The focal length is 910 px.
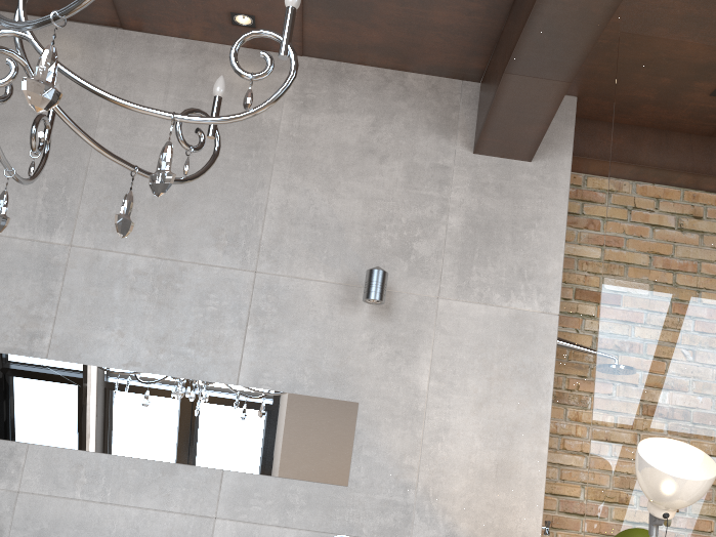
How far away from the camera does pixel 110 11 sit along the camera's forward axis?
440 cm

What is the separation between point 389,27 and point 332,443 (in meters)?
1.91

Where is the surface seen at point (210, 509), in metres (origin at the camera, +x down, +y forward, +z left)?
(1.06, 3.96, 0.65)

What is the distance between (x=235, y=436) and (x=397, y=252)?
114cm

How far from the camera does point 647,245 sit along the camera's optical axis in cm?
373

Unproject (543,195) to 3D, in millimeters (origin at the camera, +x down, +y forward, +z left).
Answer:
(-355, 4438, -903)

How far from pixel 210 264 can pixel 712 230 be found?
2.22 metres

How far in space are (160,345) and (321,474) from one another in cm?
94

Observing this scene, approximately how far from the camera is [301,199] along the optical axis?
4.36 m

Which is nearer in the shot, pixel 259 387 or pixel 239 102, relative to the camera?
pixel 259 387

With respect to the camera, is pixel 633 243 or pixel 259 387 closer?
pixel 633 243

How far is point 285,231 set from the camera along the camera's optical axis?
4315 mm

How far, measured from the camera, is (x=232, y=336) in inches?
164

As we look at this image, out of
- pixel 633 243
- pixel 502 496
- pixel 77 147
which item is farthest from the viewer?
pixel 77 147

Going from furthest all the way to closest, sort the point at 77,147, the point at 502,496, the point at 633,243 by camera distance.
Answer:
the point at 77,147, the point at 502,496, the point at 633,243

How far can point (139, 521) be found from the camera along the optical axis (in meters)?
3.93

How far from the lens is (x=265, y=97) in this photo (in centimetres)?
449

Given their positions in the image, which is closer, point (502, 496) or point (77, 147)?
point (502, 496)

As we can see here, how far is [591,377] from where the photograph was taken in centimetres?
465

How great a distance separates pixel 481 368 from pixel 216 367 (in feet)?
4.00

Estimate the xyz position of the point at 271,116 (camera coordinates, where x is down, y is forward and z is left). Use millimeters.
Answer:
(-740, 4463, 419)

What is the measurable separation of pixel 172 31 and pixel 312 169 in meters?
0.97

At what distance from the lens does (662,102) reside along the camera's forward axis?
3898 millimetres
